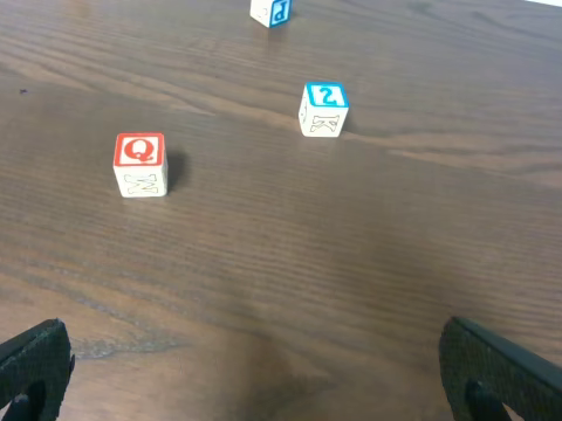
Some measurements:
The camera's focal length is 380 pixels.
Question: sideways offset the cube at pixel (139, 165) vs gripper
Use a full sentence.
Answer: To line the gripper up with the cube at pixel (139, 165), it needs to move 68 mm left.

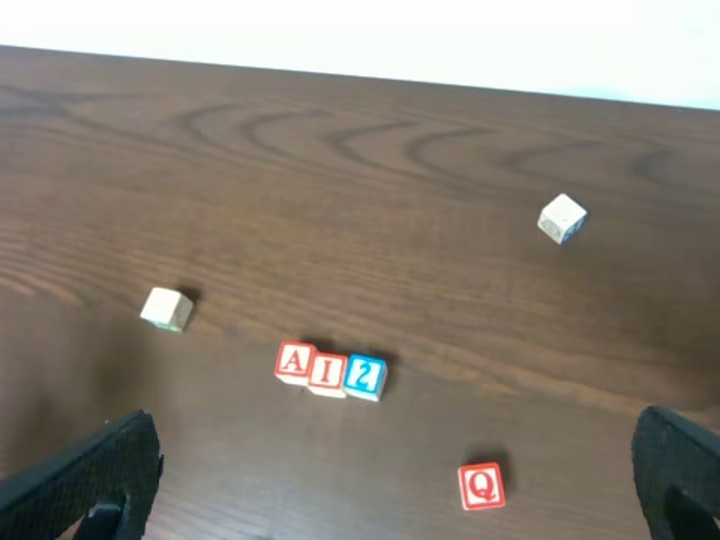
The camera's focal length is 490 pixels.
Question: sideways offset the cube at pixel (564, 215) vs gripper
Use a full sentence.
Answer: To line the gripper up with the cube at pixel (564, 215), it needs to move 163 mm right.

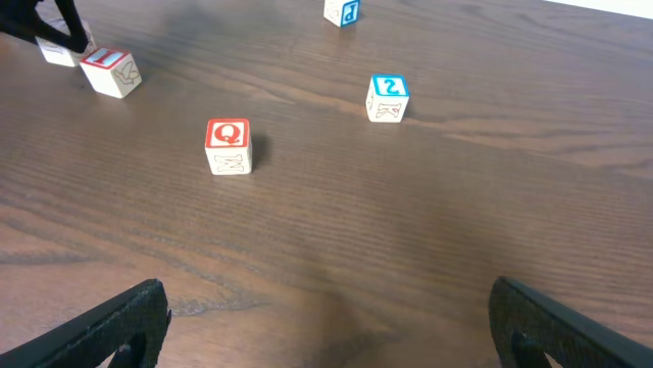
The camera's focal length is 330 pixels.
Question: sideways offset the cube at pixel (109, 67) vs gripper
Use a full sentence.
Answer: To line the gripper up with the cube at pixel (109, 67), it needs to move 181 mm left.

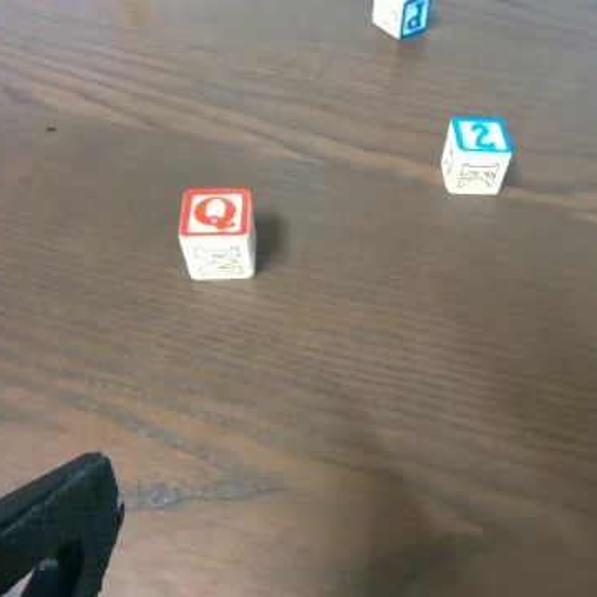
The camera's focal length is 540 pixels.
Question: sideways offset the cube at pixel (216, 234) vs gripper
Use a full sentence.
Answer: To line the gripper up with the cube at pixel (216, 234), it needs to move 68 mm left.

